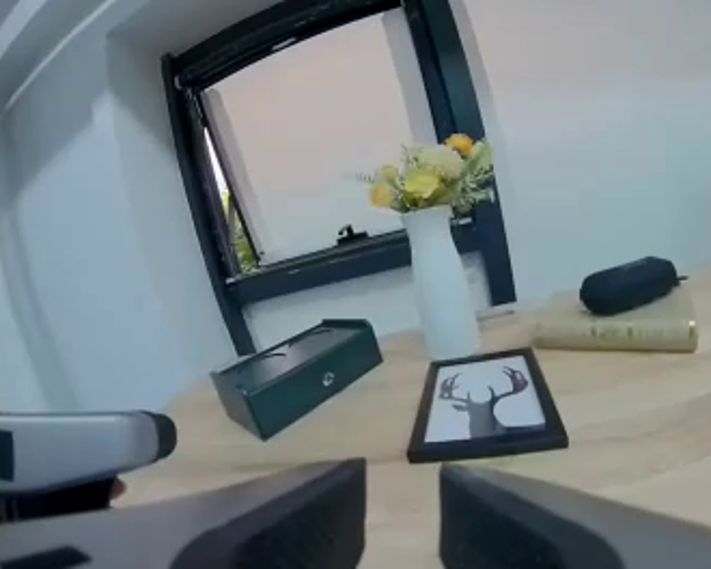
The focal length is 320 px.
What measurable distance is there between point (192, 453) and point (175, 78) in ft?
4.015

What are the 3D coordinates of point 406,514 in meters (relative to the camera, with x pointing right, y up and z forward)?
(0.036, -0.190, 0.231)

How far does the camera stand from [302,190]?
116.3 cm

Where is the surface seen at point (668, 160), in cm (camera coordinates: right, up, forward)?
(98.4, 42.8, 73.4)

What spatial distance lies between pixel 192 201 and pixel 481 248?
3.169ft

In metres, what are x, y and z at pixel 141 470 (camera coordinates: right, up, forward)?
(-0.324, -0.263, 0.405)

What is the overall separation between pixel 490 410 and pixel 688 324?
272 mm

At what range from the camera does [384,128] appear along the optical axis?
1.041m

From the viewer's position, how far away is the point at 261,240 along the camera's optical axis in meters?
1.250

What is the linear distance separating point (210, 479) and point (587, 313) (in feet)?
1.787

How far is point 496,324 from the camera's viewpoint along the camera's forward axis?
56.9 centimetres

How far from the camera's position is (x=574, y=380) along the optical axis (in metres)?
0.323

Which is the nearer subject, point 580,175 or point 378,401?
point 378,401

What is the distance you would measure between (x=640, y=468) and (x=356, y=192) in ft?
3.523

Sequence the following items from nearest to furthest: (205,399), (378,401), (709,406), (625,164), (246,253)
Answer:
(709,406)
(378,401)
(205,399)
(625,164)
(246,253)

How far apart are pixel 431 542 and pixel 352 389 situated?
1.000 feet

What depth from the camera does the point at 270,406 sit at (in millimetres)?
421

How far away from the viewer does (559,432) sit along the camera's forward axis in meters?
0.243

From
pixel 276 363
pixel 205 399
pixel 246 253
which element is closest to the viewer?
pixel 276 363

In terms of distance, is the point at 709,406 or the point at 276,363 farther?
the point at 276,363

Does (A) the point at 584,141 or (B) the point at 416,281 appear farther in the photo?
(A) the point at 584,141

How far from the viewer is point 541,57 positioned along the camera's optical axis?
79.7cm

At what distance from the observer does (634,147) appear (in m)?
0.764
